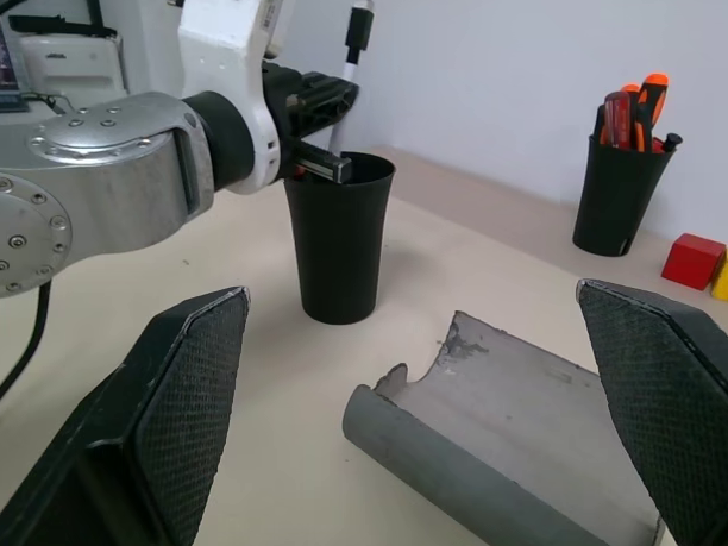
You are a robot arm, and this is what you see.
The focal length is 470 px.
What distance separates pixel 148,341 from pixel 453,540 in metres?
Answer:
0.191m
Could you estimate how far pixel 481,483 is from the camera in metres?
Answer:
0.209m
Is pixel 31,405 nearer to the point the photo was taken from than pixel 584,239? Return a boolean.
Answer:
True
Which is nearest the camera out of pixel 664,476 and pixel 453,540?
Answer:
Pixel 664,476
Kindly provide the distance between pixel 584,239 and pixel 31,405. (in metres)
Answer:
0.504m
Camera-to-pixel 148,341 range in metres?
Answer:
0.070m
